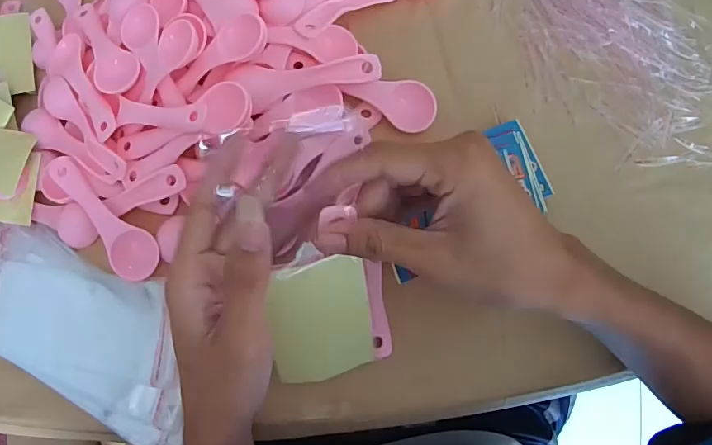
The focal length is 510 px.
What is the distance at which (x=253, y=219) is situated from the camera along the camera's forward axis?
211mm

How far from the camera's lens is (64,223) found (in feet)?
1.096

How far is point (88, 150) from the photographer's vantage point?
0.336m

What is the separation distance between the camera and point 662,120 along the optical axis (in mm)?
354

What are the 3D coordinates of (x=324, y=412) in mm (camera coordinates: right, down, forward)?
(-17, 123, 315)

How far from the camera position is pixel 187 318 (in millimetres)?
228

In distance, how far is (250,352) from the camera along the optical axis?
0.718 feet

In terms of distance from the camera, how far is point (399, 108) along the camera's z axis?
354 mm

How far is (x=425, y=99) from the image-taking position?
0.356 m

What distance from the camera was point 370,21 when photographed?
0.390 m
